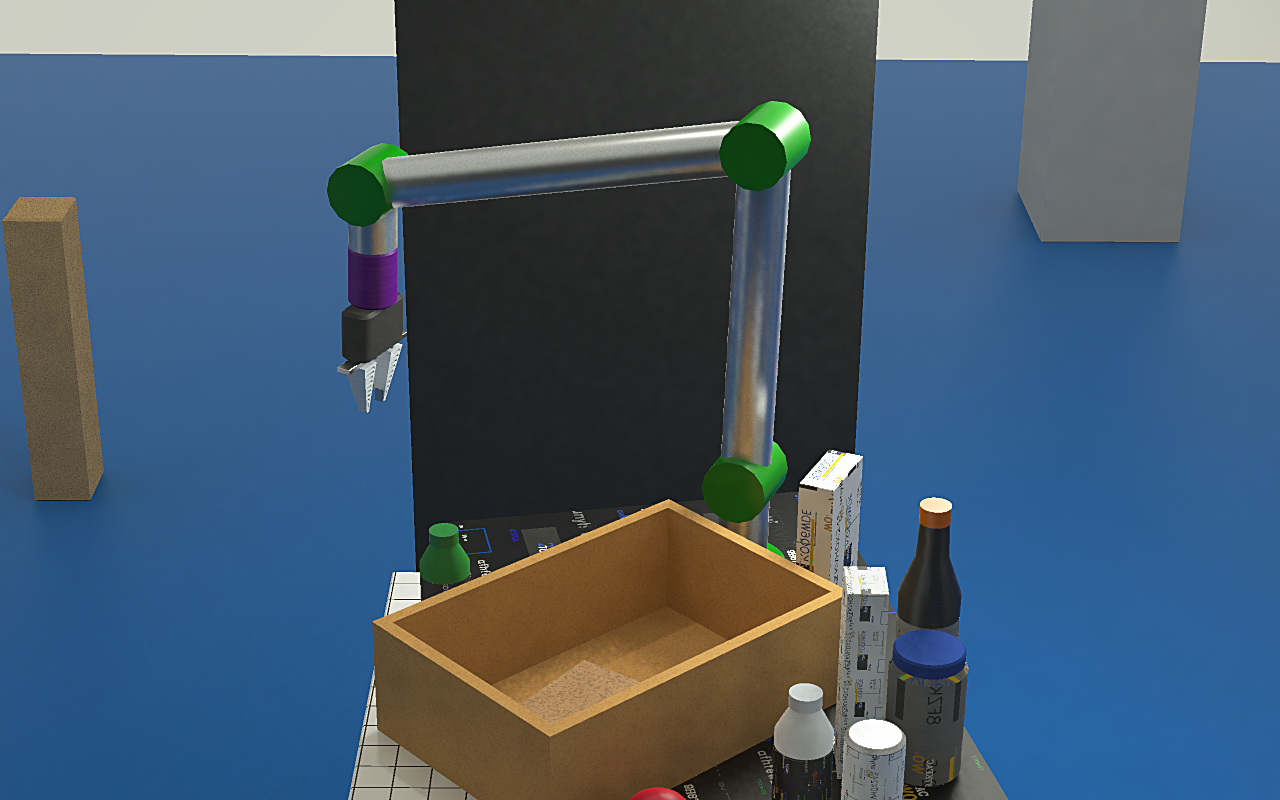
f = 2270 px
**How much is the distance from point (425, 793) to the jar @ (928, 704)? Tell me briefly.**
Best guess: 0.47 m.

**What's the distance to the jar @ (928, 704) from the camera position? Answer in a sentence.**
The camera is 2.06 m from the jar @ (928, 704).

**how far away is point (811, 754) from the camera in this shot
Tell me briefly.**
2.00 m or so.

